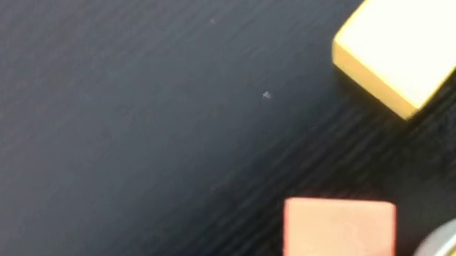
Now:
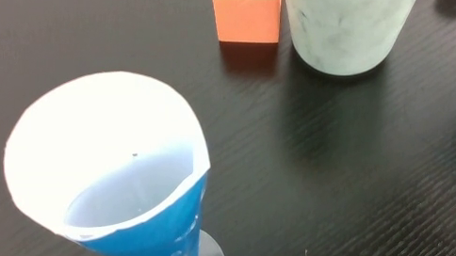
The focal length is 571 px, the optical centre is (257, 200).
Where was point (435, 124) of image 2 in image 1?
out of view
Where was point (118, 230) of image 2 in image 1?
out of view
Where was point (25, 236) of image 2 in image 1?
out of view
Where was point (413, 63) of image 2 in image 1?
out of view
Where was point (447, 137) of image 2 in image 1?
out of view
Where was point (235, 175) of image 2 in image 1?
out of view
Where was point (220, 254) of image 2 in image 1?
out of view
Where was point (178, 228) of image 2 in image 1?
out of view
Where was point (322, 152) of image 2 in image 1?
out of view
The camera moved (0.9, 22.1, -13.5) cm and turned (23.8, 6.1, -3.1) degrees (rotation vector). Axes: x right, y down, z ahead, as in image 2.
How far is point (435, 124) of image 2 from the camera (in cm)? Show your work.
Match in image 1: out of view, so can't triangulate
Depth by eye ≈ 31.4 cm
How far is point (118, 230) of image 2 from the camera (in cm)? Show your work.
Match in image 1: out of view, so can't triangulate
Depth by eye ≈ 15.0 cm
